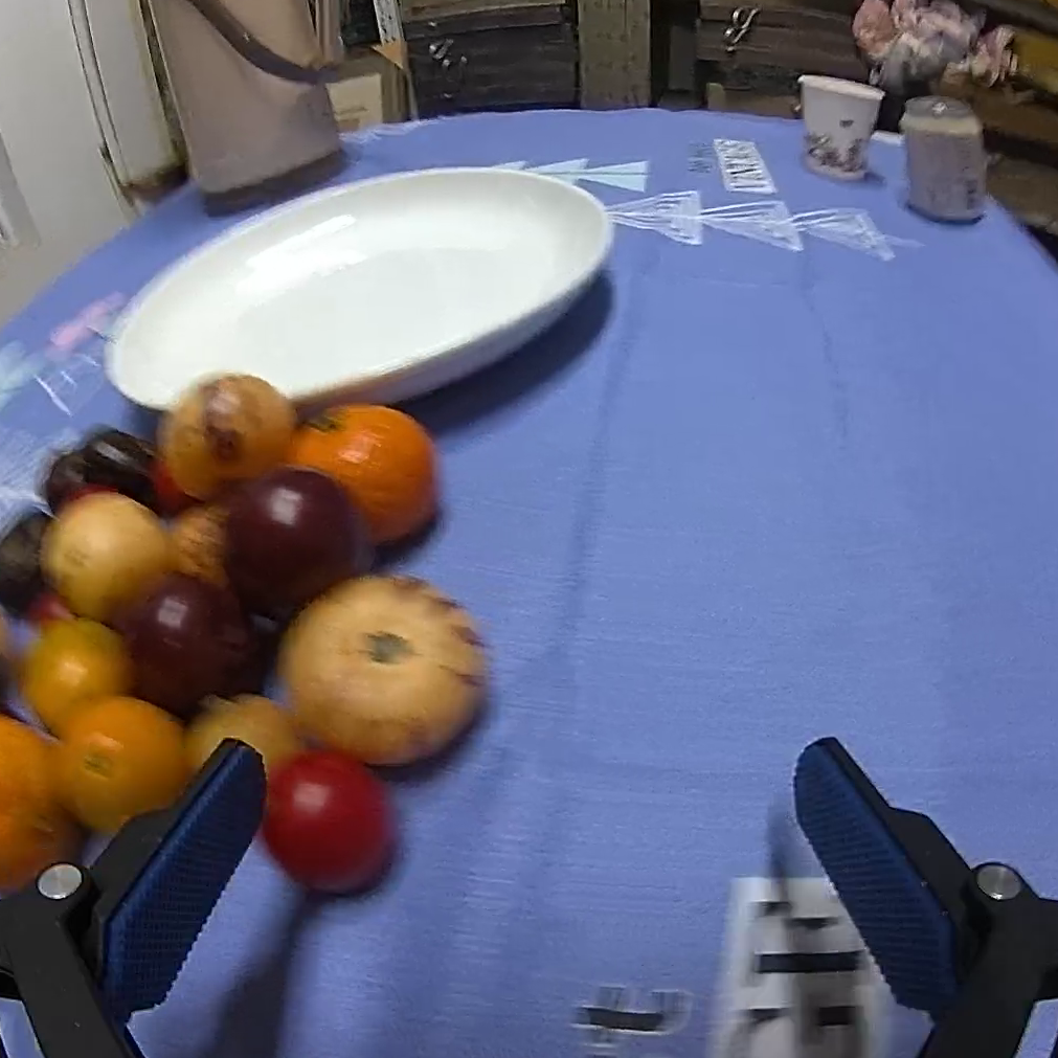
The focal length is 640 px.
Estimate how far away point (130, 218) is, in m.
1.250
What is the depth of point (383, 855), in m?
0.123
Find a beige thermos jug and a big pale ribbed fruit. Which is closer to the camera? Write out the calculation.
Beige thermos jug: pixel (250, 57), depth: about 38.5 cm
Big pale ribbed fruit: pixel (383, 669), depth: about 13.5 cm
Comparison: 13.5 < 38.5
Closer: big pale ribbed fruit
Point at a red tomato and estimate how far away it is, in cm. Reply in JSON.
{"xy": [325, 820], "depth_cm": 11.6}
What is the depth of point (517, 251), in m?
0.313
